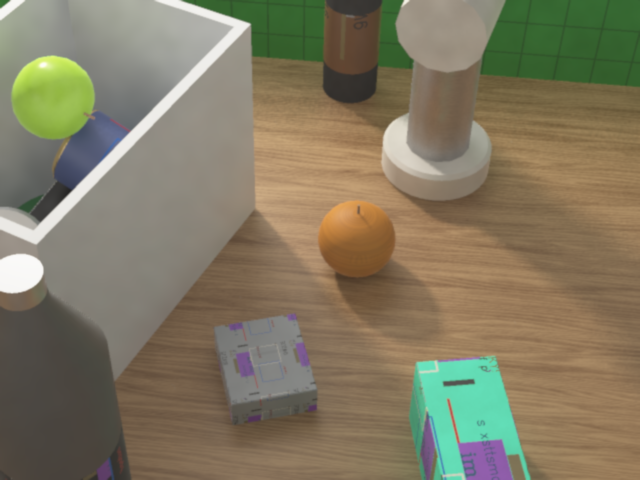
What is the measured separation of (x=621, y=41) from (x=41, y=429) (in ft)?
3.37

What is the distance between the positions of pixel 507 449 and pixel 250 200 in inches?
15.39

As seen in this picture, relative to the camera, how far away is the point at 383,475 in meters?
0.94

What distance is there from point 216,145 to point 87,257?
19.0cm

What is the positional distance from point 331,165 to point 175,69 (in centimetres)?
21.4

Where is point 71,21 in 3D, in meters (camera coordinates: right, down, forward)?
(-0.233, -0.205, 1.089)

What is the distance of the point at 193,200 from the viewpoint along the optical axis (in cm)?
101.7

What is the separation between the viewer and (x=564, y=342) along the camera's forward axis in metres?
1.04

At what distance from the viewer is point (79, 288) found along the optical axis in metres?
0.89

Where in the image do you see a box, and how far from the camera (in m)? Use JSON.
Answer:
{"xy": [265, 369], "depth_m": 0.976}

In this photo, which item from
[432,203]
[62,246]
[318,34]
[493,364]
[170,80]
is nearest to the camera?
[62,246]

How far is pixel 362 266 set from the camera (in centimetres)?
105.5

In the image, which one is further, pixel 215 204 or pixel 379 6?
pixel 379 6

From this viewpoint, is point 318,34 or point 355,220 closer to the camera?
point 355,220

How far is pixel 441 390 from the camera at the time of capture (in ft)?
2.97

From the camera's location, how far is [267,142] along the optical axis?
4.013 ft

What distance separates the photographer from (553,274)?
1.10m

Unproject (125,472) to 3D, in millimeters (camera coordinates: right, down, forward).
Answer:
(-135, 161, 804)
